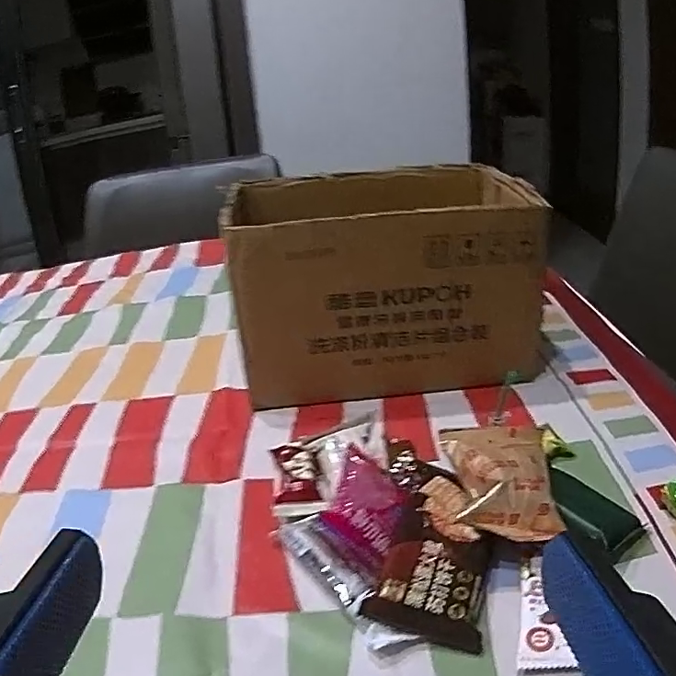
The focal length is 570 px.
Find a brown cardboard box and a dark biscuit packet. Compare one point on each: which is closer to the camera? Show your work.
Brown cardboard box: pixel (391, 280), depth: about 38.2 cm
Dark biscuit packet: pixel (431, 583), depth: about 26.0 cm
Comparison: 26.0 < 38.2
Closer: dark biscuit packet
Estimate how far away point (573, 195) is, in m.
3.156
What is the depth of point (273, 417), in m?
0.432
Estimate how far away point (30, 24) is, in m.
2.863
